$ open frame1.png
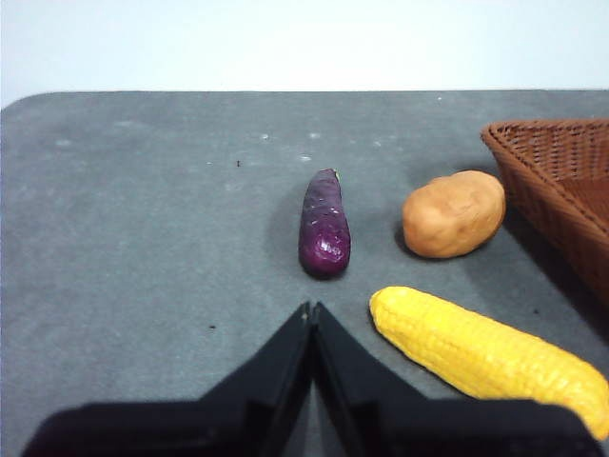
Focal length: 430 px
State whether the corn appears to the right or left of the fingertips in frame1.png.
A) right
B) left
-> A
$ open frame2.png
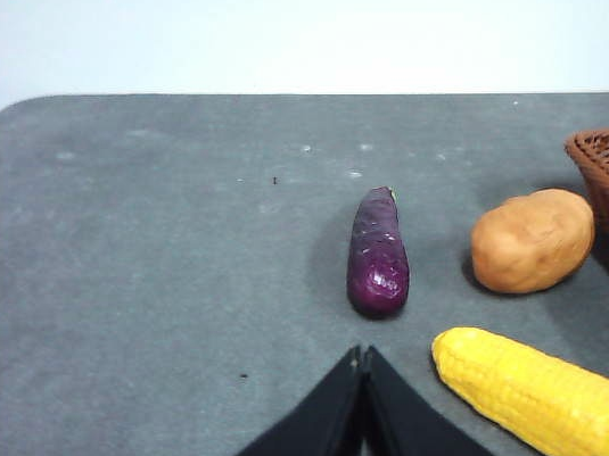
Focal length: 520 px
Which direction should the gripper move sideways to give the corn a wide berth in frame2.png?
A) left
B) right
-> A
